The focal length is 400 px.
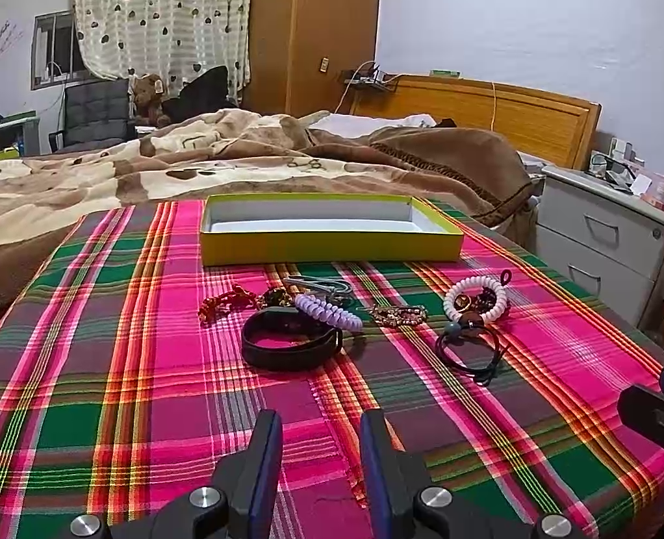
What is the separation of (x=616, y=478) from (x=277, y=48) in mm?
2464

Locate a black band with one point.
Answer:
(290, 339)

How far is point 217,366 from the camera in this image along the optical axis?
0.240 metres

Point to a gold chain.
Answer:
(397,313)

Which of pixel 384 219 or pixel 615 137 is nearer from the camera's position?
pixel 384 219

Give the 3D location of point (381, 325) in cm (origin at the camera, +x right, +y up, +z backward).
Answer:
(3.8, -4.3, -30.2)

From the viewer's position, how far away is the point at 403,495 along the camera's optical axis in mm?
75

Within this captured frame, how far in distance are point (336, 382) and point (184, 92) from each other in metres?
2.721

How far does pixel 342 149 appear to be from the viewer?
1.319m

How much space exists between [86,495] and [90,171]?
1087mm

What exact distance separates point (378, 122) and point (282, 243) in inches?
61.92

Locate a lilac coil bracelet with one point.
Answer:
(326, 312)

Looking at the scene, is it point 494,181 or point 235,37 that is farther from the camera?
point 235,37

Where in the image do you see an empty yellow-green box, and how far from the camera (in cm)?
[329, 237], 39.2 cm

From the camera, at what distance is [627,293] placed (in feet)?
2.645

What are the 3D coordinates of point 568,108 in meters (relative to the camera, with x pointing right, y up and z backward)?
(0.857, 0.616, -1.190)

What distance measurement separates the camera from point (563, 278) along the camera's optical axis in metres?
0.428

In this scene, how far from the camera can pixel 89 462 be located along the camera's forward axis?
155 mm

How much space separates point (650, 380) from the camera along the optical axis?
9.94 inches

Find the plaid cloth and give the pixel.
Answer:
(120, 383)

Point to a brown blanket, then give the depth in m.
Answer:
[3, 214], 0.617 m

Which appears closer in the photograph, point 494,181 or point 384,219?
point 384,219

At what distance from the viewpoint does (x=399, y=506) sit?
7.1 centimetres
